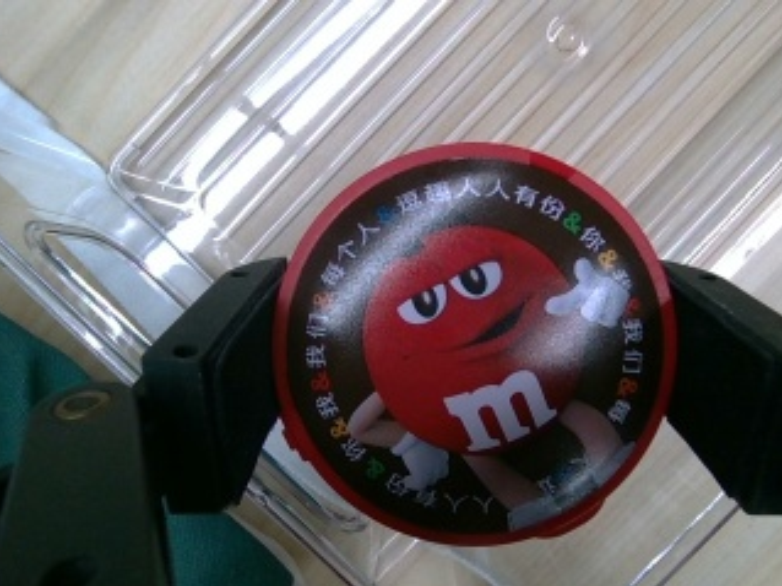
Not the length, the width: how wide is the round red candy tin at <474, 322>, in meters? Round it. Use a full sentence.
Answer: For the round red candy tin at <474, 322>, the width is 0.06 meters.
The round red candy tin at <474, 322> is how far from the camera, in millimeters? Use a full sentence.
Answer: Measured from the camera, the round red candy tin at <474, 322> is 71 millimeters away.
